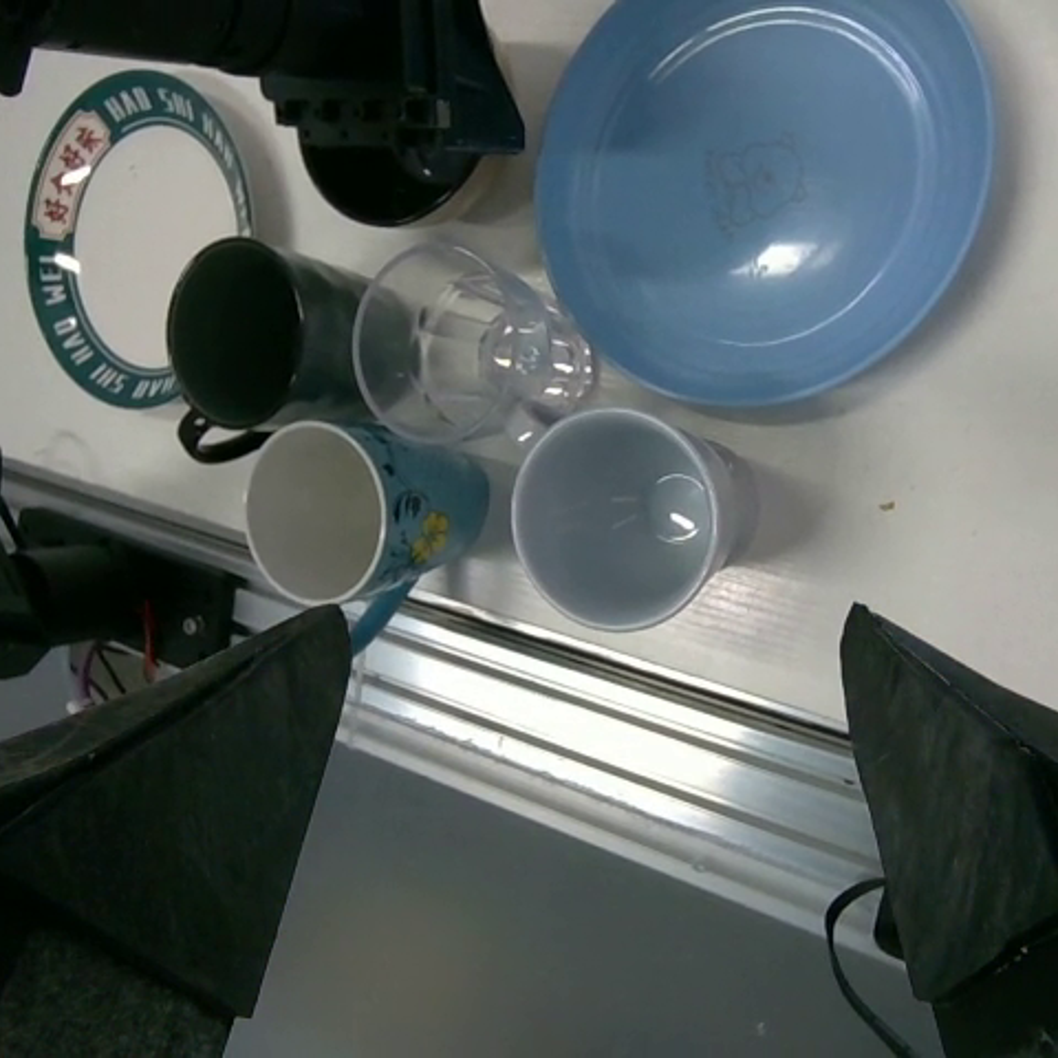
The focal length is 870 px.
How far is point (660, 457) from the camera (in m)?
0.367
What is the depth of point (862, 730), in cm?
13.5
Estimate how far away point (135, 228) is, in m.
0.541
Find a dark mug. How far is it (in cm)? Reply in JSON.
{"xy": [258, 314], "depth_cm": 44.2}
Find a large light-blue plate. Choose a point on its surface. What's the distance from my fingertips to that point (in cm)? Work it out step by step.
Where the fingertips would meet: pixel (591, 633), depth ~ 14.9 cm
Large light-blue plate: pixel (763, 186), depth ~ 38.6 cm
Ahead = object depth - fingertip depth = 38.6 - 14.9 = 23.7 cm
Right of the fingertips ~ 6.9 cm
Down from the fingertips ~ -17.0 cm
Distance = sqrt(ahead**2 + right**2 + down**2) = sqrt(23.7**2 + 6.9**2 + (-17.0)**2) = 30.0 cm
